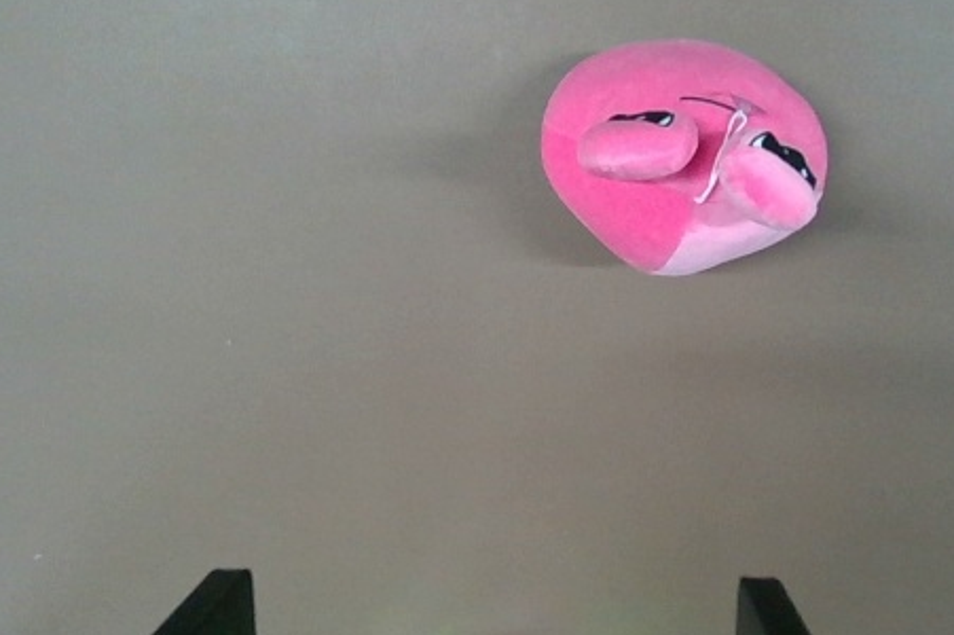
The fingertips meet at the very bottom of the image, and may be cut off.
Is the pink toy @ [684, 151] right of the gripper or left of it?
Should be right.
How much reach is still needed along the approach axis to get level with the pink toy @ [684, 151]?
Something like 26.4 centimeters.
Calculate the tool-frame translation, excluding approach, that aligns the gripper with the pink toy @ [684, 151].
You'd move 7.9 centimeters to the right and 12.4 centimeters up.
